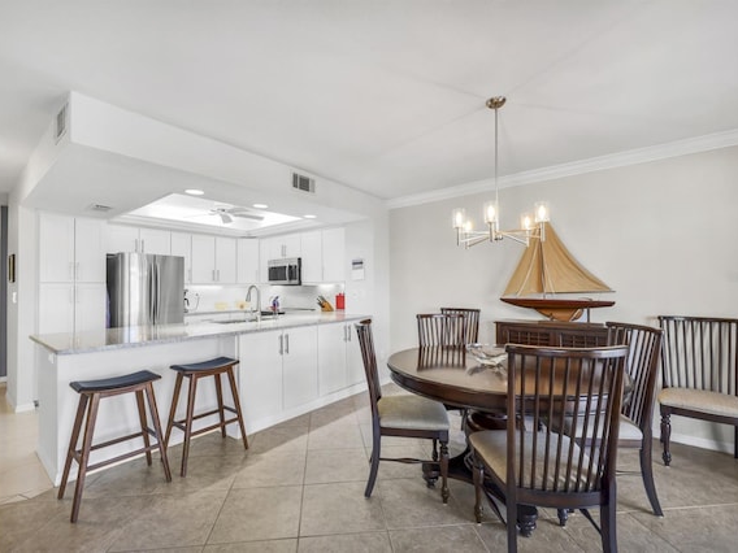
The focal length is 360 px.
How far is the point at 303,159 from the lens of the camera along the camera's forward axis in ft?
10.7

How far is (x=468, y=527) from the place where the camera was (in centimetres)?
192

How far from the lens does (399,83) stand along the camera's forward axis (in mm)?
2109

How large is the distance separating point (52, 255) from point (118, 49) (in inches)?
126

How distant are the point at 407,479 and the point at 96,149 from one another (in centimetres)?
287

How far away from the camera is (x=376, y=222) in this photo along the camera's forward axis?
15.4 ft

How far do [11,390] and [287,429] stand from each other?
10.6ft

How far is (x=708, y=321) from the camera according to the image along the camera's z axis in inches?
114

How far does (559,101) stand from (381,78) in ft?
3.94

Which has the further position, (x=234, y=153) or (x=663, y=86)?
(x=234, y=153)

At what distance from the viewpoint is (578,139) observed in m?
2.99

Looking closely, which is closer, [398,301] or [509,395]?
[509,395]

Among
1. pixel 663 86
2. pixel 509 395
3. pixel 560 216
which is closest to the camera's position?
pixel 509 395

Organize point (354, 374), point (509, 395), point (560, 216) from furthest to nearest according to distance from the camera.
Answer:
point (354, 374) > point (560, 216) > point (509, 395)

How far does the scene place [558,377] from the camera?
1.96m

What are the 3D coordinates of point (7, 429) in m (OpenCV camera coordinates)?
(-3.27, 1.38, 3.19)

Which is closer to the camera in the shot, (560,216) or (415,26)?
(415,26)

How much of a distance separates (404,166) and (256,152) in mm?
1400

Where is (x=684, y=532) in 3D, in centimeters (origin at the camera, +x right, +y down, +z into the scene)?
(161, 131, 190)

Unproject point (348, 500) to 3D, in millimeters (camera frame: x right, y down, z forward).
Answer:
(-122, 1329, 2150)

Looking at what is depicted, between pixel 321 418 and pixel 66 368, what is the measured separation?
2.06 meters

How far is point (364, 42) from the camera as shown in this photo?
175cm

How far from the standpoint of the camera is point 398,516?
2.01m
